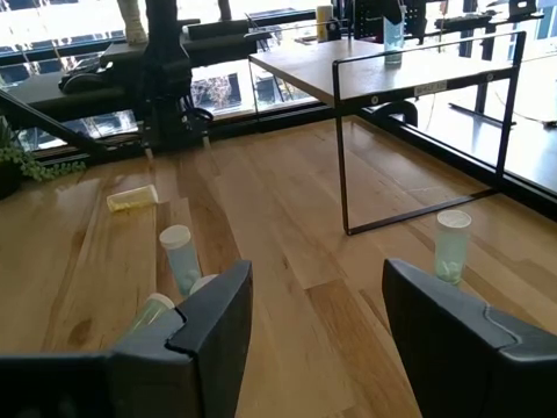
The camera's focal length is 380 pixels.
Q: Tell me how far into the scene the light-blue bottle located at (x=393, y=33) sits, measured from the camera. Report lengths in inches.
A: 19.6 inches.
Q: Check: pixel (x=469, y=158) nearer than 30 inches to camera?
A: Yes.
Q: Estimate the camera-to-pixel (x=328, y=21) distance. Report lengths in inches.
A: 93.8 inches.
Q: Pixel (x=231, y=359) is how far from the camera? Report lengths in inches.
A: 3.1 inches.
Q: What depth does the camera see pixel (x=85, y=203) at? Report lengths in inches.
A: 22.1 inches.
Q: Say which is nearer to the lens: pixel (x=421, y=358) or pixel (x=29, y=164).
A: Pixel (x=421, y=358).
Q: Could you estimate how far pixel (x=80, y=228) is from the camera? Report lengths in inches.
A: 19.5 inches.
